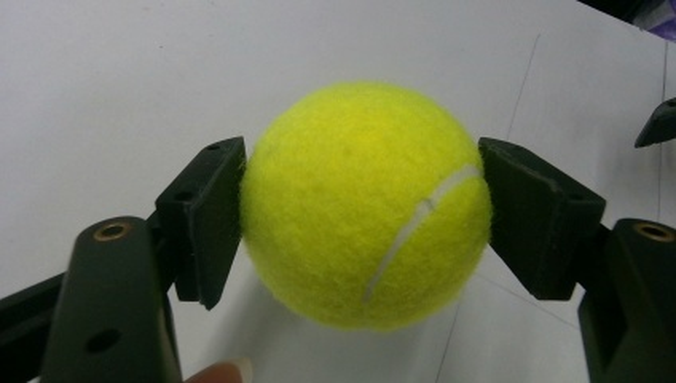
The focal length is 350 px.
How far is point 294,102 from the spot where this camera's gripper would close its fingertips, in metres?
0.089

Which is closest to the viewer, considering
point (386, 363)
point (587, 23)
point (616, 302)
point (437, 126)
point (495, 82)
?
point (616, 302)

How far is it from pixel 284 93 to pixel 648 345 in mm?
168

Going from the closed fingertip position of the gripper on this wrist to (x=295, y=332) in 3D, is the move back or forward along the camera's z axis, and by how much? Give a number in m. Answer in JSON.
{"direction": "forward", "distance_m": 0.026}

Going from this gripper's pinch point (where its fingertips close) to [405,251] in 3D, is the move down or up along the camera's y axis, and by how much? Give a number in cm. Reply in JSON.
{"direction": "down", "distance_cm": 1.8}

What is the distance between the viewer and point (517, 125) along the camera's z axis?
0.671ft

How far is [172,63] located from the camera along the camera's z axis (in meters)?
0.178

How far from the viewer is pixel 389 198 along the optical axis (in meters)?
0.079

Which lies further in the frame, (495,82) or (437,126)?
(495,82)

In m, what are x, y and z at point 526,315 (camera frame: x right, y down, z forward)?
(0.085, 0.055, 0.154)

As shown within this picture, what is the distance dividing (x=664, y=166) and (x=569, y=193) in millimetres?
201

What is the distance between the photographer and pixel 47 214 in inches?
5.33

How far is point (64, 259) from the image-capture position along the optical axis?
0.425 ft

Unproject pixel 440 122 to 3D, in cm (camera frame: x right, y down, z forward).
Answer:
(2.7, -1.8, 9.1)

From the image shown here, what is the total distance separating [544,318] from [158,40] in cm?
23.5

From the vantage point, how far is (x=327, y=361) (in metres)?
0.131

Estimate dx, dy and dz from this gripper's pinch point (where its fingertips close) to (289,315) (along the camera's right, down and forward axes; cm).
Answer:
(-2.4, 5.3, 2.8)

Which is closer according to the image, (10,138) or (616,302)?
(616,302)

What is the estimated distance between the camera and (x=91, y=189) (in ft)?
0.469

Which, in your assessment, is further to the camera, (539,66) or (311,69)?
(539,66)

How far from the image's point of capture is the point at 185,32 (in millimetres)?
188

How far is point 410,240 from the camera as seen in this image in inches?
3.12

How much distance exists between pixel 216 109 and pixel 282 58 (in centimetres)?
5.0

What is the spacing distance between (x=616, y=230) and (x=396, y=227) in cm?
4.5

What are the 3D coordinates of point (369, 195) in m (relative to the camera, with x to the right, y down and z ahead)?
(0.007, 0.001, 0.079)

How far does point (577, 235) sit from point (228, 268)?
0.086 m

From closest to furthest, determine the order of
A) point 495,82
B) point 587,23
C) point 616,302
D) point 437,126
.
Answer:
point 616,302 < point 437,126 < point 495,82 < point 587,23
